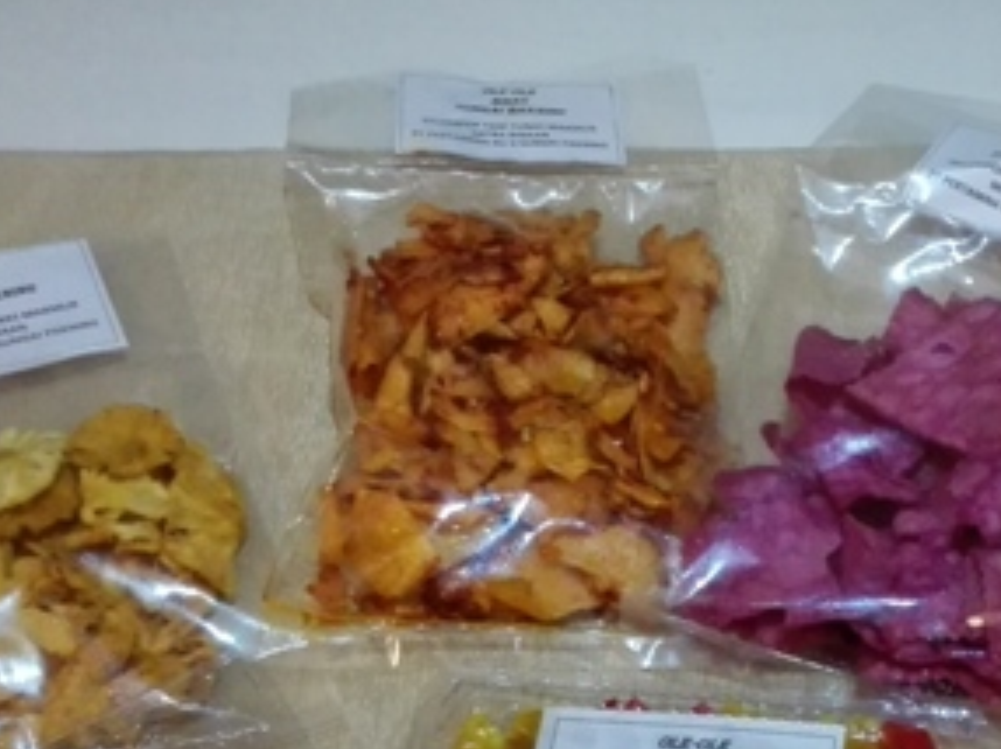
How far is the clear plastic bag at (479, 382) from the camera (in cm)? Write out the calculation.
Endpoints: (512, 80), (512, 628)
Real span ≈ 17.7 cm
Span in the image = 628 − 80 = 548 px
Focal length ≈ 1660 px
Depth = focal length × real span / span in the image = 1660 × 17.7 / 548 = 53.6 cm
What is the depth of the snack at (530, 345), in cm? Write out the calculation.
Endpoints: (498, 80), (498, 625)
Real span ≈ 17.6 cm
Span in the image = 625 − 80 = 545 px
Depth = focal length × real span / span in the image = 1660 × 17.6 / 545 = 53.6 cm
